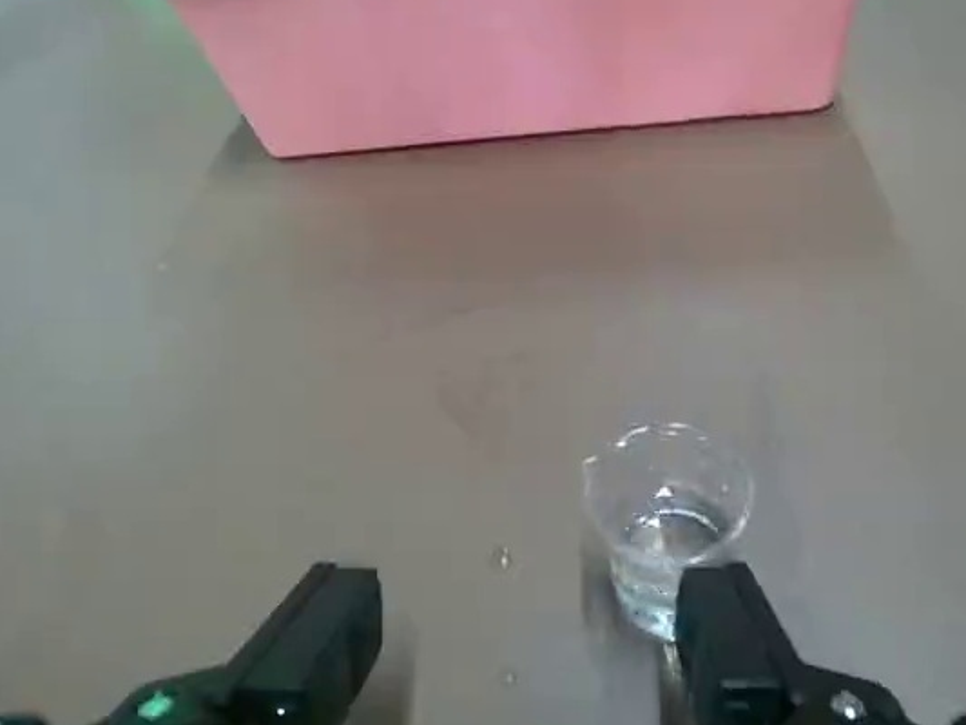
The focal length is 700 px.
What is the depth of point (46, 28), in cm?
57.1
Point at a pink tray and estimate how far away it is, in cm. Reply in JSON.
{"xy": [352, 35], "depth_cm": 32.0}
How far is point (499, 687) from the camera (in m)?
0.184
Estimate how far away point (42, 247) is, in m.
0.352
